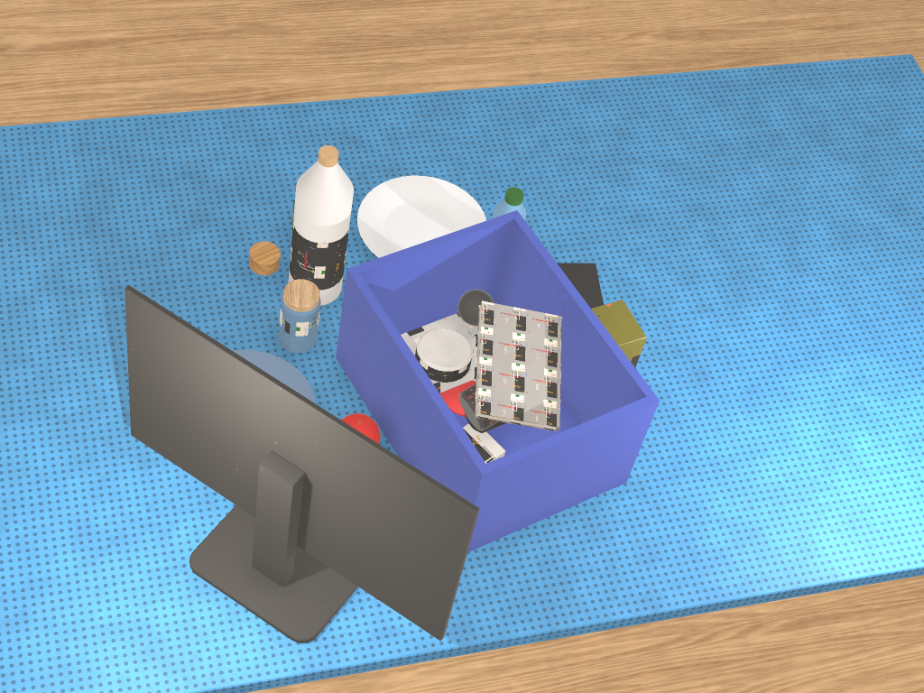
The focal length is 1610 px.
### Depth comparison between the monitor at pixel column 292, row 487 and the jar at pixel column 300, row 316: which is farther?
jar

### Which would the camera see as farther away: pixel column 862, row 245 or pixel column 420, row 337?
pixel column 862, row 245

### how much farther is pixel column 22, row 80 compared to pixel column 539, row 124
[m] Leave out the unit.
1.17

